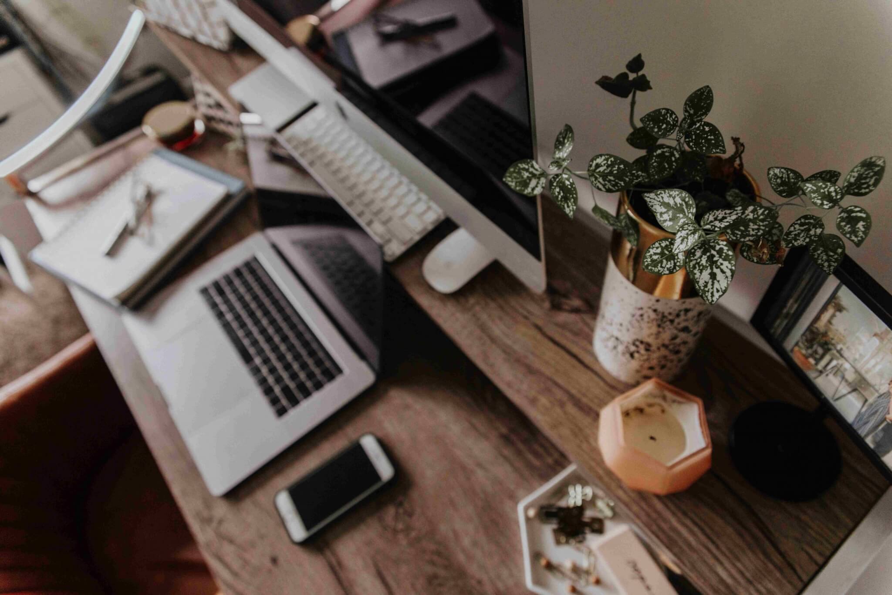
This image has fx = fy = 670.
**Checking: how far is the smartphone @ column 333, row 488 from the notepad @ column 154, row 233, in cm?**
42.7

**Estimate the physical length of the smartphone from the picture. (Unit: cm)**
12.7

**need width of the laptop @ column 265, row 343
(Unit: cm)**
31.4

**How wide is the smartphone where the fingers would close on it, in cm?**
5.4

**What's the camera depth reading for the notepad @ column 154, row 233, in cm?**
87.6

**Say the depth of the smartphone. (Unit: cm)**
69.4

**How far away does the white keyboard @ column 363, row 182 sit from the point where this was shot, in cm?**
76.3

